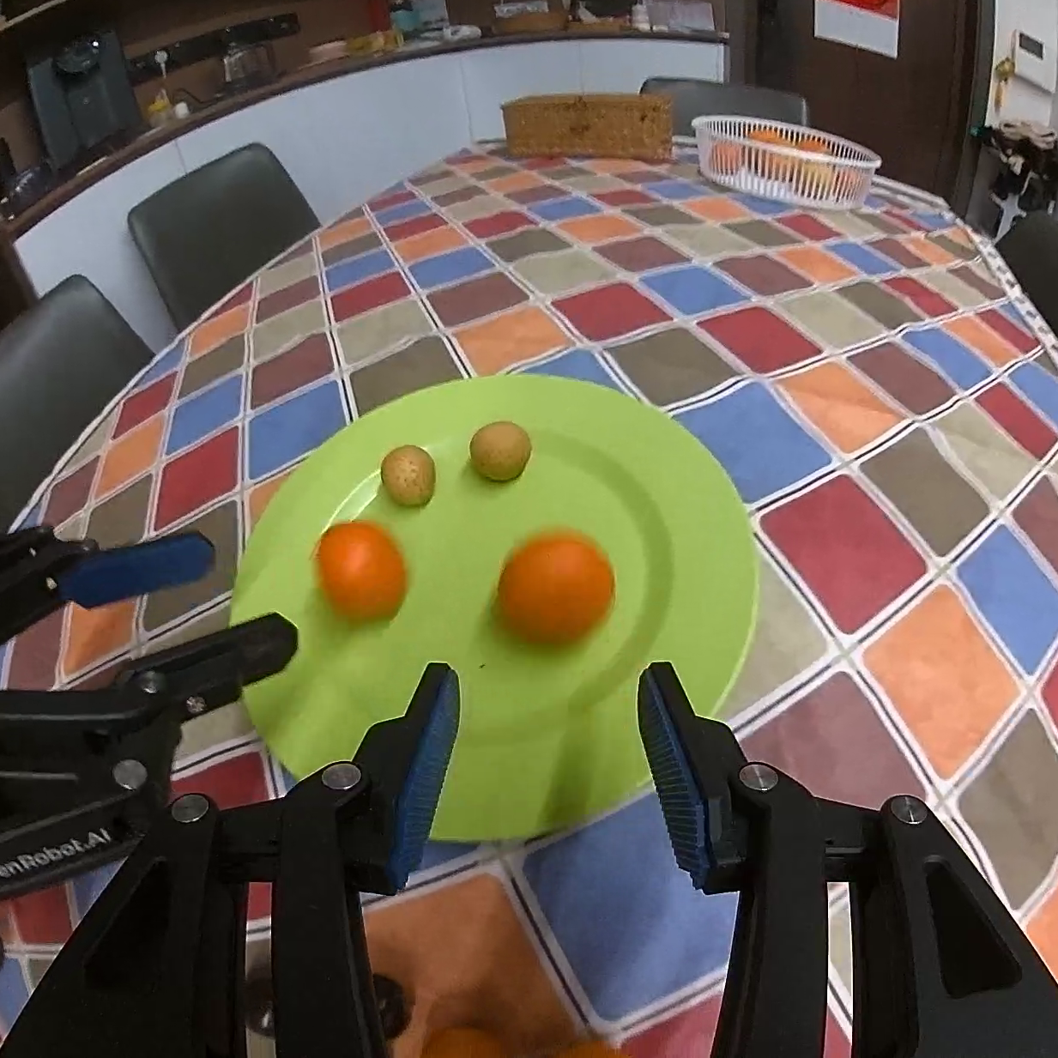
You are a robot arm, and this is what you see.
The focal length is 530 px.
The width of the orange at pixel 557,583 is 4.1 cm.
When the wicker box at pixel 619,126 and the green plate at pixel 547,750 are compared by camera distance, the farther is the wicker box.
